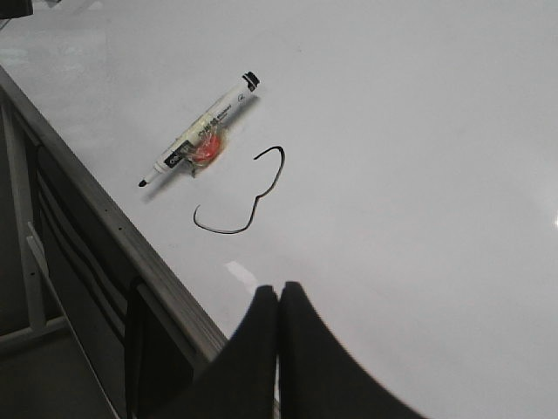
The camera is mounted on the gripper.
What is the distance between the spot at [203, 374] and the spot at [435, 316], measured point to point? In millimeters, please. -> 207
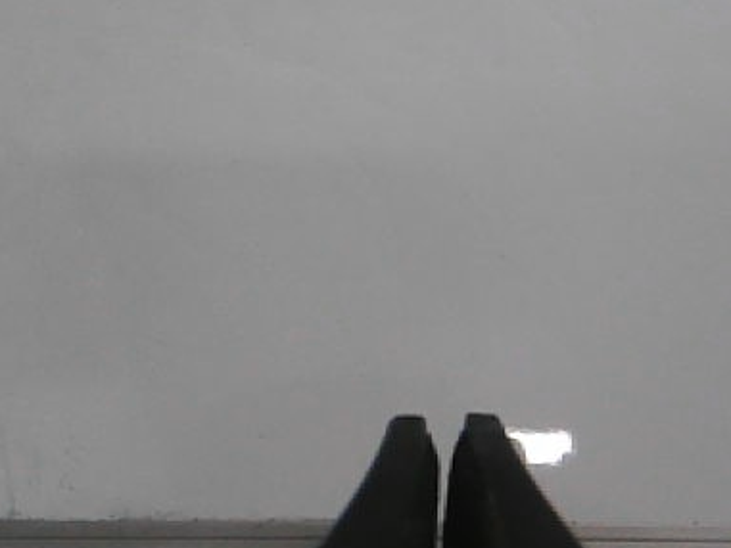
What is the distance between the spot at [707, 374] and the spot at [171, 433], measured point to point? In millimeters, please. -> 90
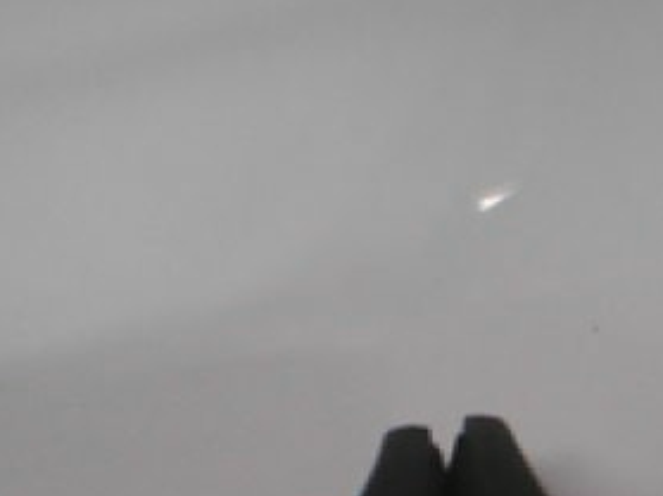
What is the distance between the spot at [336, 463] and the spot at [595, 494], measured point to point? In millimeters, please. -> 40
